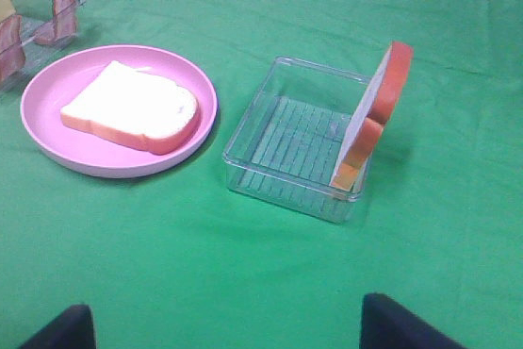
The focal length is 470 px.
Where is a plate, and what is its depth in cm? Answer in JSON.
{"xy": [84, 153], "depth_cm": 48.7}
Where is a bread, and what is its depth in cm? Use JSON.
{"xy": [134, 108], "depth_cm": 49.9}
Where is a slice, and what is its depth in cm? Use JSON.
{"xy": [373, 112], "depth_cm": 39.8}
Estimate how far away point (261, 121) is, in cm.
54.0
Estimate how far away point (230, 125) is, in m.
0.535
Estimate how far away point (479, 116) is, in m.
0.575
